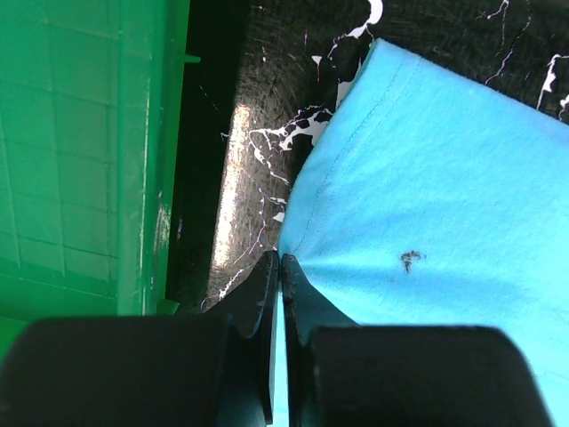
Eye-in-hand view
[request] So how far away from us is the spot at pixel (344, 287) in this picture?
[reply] Approximately 172 mm.
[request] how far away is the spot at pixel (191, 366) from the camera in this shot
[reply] Approximately 31 mm.
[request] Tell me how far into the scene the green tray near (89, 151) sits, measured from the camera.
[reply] Approximately 167 mm.
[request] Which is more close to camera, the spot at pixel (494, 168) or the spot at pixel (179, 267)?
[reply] The spot at pixel (494, 168).
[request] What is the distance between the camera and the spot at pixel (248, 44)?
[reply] Approximately 145 mm.
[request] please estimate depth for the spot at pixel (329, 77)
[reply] Approximately 148 mm.
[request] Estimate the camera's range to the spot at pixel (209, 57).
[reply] Approximately 148 mm.
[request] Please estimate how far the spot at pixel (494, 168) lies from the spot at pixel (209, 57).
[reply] Approximately 135 mm.
